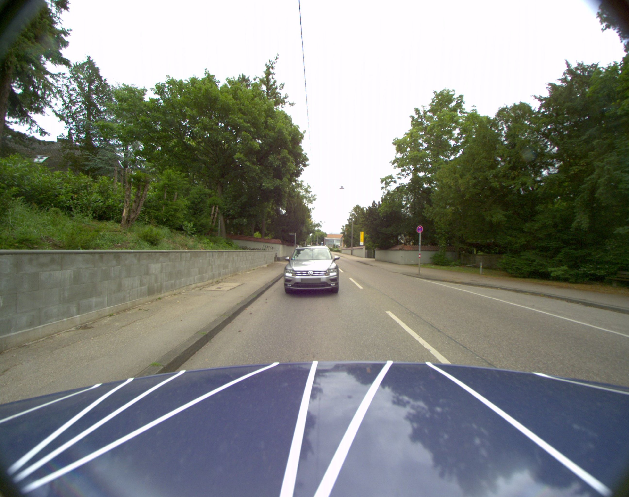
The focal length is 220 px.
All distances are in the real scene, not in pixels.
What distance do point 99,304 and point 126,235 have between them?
4.76 metres

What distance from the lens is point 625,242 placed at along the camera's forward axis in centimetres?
970

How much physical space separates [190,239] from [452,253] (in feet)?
76.5

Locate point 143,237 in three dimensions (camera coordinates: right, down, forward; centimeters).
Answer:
(-546, -42, 698)

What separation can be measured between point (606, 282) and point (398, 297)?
34.6ft

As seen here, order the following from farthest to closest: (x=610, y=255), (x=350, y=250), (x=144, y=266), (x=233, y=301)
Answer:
1. (x=350, y=250)
2. (x=610, y=255)
3. (x=233, y=301)
4. (x=144, y=266)

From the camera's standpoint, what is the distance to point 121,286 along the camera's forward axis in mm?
4452

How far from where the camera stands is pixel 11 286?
2.84 metres

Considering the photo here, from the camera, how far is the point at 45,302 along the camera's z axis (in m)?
3.19

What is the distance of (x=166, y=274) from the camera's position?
5.80 metres

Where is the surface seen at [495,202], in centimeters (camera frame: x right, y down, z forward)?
(1077, -289, 1322)

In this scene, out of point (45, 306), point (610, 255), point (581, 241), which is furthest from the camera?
point (581, 241)

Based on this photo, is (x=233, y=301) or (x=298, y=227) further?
(x=298, y=227)

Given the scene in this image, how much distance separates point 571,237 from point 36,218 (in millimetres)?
19653

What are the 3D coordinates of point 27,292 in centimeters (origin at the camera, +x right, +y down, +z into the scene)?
(-391, 57, 300)

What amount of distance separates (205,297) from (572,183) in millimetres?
18228

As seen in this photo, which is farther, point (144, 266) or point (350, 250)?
point (350, 250)

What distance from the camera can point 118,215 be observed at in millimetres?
8326

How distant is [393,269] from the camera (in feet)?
59.9

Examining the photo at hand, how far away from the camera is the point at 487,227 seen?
44.4 ft

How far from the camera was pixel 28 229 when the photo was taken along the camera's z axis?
428 centimetres

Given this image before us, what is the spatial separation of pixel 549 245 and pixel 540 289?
3.45 meters

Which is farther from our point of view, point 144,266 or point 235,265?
point 235,265
